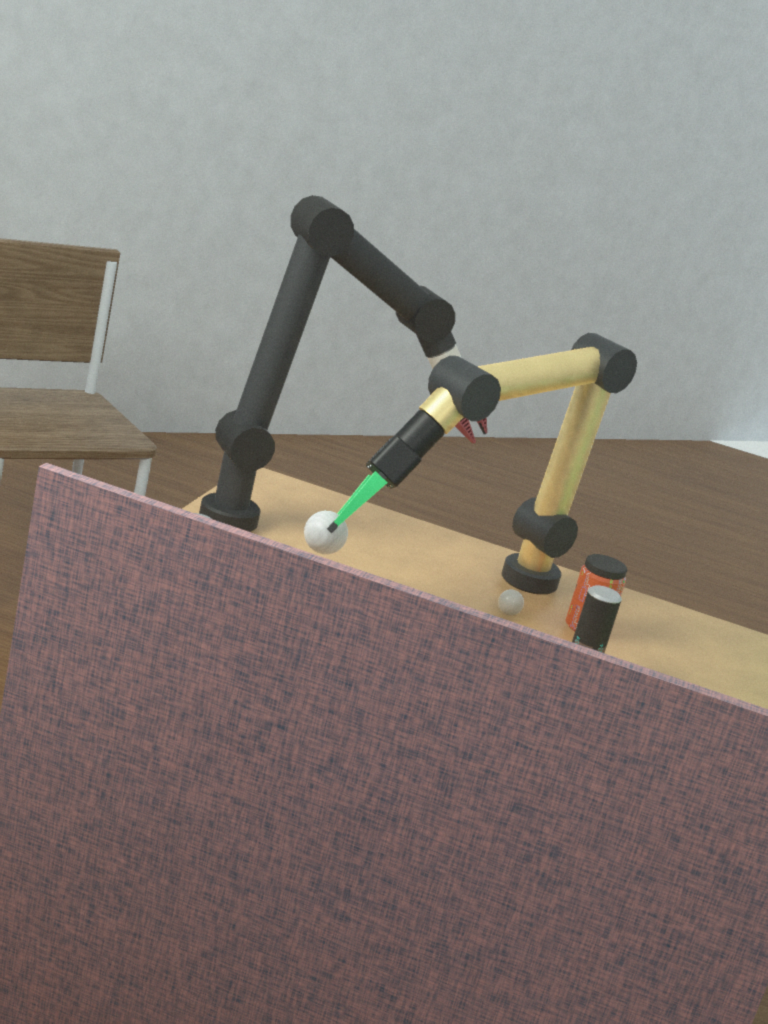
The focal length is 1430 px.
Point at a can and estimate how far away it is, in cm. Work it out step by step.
Pixel: (597, 618)
Edge pixels: (581, 612), (613, 622)
Span in pixels = sqrt((613 - 581)^2 + (622 - 612)^2) = 34 px
Actual span: about 5.0 cm
Distance from the camera = focal length * actual span / span in pixels = 1430 * 5.0 / 34 = 210.3 cm
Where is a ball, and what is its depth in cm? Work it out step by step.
Pixel: (322, 535)
Edge pixels: (310, 517), (340, 547)
Span in pixels = sqrt((340 - 310)^2 + (547 - 517)^2) = 42 px
Actual span: about 6.5 cm
Distance from the camera = focal length * actual span / span in pixels = 1430 * 6.5 / 42 = 221.3 cm
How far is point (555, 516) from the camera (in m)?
2.422
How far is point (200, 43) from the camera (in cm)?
450.9
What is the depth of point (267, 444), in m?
2.357
